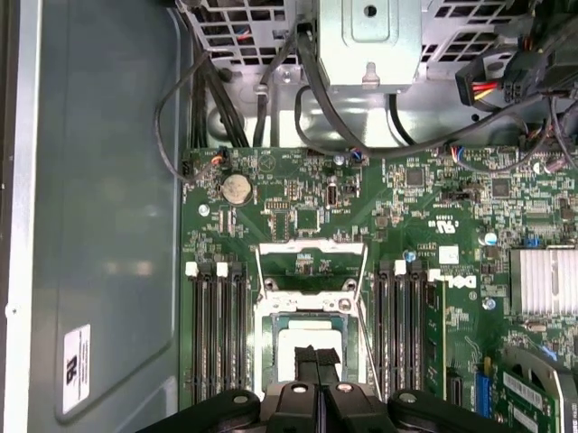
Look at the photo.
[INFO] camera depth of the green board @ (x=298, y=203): 24.9 cm
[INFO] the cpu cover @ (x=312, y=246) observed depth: 24.6 cm
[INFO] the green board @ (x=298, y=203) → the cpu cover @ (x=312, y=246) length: 3.1 cm
